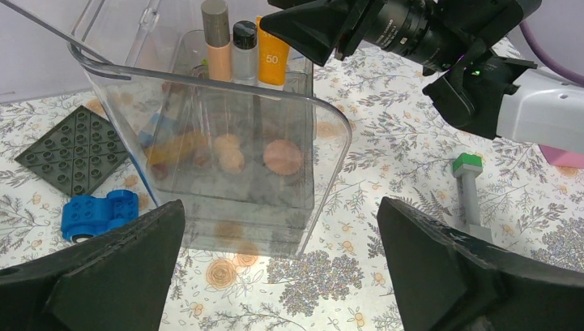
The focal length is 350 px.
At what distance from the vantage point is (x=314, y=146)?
0.24m

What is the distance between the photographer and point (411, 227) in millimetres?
112

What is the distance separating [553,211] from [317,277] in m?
0.41

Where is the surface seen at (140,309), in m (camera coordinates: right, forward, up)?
(-0.046, 0.104, -0.044)

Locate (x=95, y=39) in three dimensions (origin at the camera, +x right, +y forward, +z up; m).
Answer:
(-0.127, 0.220, 0.081)

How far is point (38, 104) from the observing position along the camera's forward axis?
22.37 inches

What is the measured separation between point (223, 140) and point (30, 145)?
44.0 centimetres

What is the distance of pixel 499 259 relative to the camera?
8.1 centimetres

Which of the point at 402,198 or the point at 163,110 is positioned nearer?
the point at 163,110

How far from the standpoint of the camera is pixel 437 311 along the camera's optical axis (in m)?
0.09

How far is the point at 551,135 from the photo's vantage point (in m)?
0.31

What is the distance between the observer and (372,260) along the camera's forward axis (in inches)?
19.33

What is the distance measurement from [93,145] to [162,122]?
0.37 m

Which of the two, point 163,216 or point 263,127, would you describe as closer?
point 163,216

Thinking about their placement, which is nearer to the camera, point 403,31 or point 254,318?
point 403,31

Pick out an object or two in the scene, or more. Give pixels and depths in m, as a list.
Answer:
- dark studded plate (74,148): 0.520 m
- blue toy car (100,211): 0.449 m
- grey-capped bottle (216,36): 0.407 m
- green cap (467,161): 0.559 m

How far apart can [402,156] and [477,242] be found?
512mm

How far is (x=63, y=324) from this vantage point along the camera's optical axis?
0.07m
